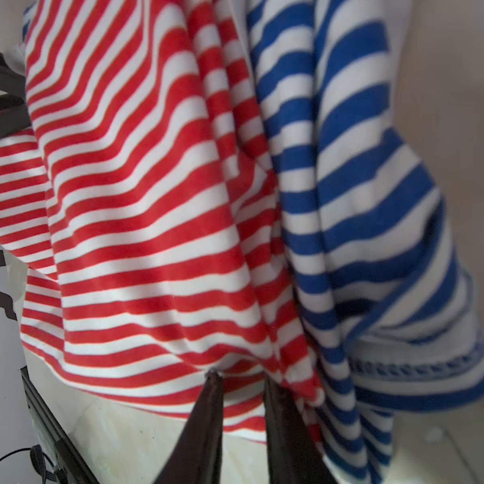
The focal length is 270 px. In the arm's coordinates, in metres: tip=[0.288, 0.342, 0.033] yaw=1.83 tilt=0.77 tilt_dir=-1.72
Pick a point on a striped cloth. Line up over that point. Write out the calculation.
Striped cloth: pixel (131, 197)
Where the gripper would land: (240, 385)
Gap right in the image ≈ -0.042 m
Gap up in the image ≈ 0.060 m
Image right, in the arm's axes = (cos(yaw), sin(yaw)) = (cos(1.83), sin(1.83)) = (-0.256, 0.967)
Image up, in the arm's axes = (-sin(yaw), cos(yaw)) = (-0.967, -0.256)
Move = gap right × image right + gap up × image up = -0.042 × (-0.256, 0.967) + 0.060 × (-0.967, -0.256) = (-0.047, -0.056) m
Goal = tip + move = (0.288, 0.342) + (-0.047, -0.056) = (0.241, 0.286) m
Distance to move = √((-0.047)² + (-0.056)²) = 0.073 m
Lined up to begin with (within 0.02 m)? 0.073 ≥ 0.02, so no
